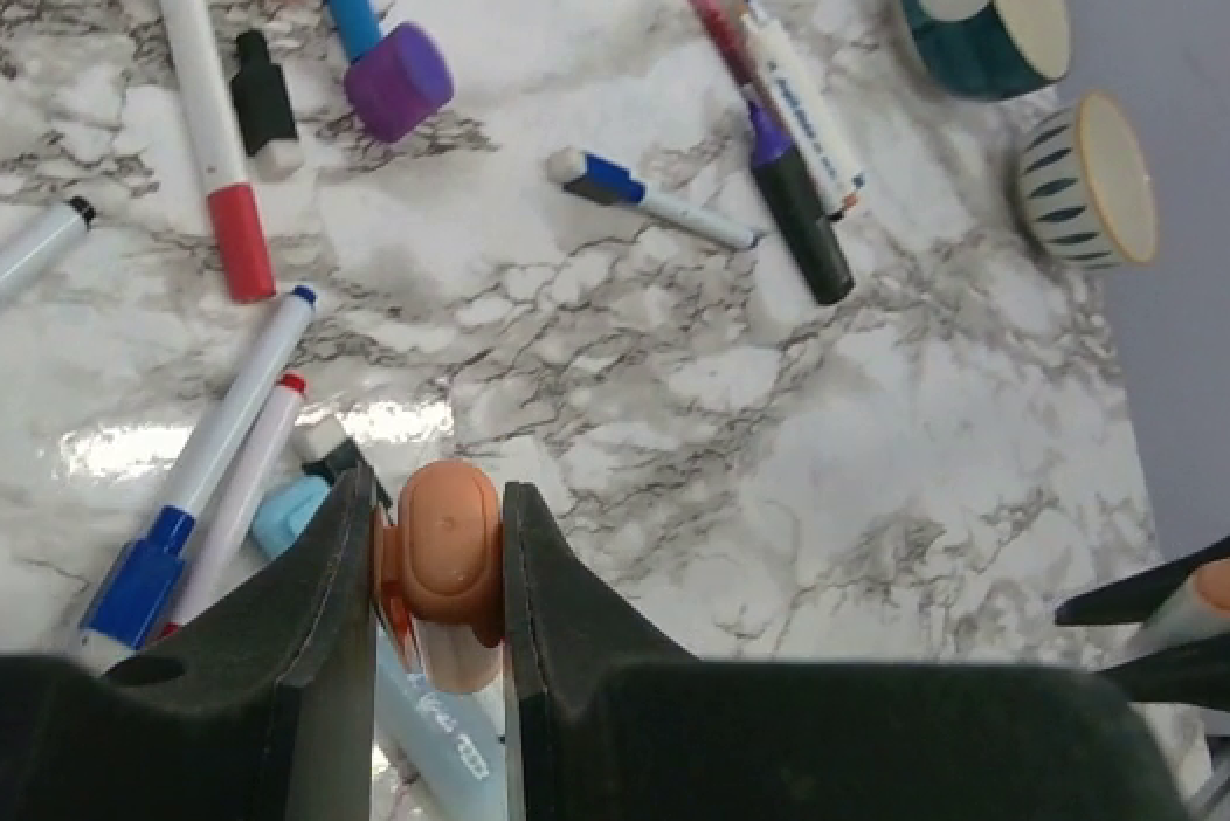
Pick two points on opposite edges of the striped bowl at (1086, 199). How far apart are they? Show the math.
True size ≈ 10.0 cm
Edge pixels: (1073, 106), (1096, 268)
Apparent size = √((1096 − 1073)² + (268 − 106)²) = 164 px
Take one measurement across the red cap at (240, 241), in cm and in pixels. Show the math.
True size ≈ 3.1 cm
Edge pixels: (228, 188), (254, 300)
Apparent size = √((254 − 228)² + (300 − 188)²) = 115 px
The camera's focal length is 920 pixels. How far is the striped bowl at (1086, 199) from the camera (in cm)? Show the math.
Distance from the camera = focal length × true size ÷ apparent size = 920 × 10.0 ÷ 164 = 56.1 cm
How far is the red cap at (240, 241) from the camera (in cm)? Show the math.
Distance from the camera = focal length × true size ÷ apparent size = 920 × 3.1 ÷ 115 = 24.8 cm
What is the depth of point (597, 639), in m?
0.083
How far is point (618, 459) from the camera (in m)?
0.327
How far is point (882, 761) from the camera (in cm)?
3.1
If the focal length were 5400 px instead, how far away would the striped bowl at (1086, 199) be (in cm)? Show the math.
Distance from the camera = focal length × true size ÷ apparent size = 5400 × 10.0 ÷ 164 = 329.3 cm
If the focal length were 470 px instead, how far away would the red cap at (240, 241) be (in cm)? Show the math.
Distance from the camera = focal length × true size ÷ apparent size = 470 × 3.1 ÷ 115 = 12.7 cm
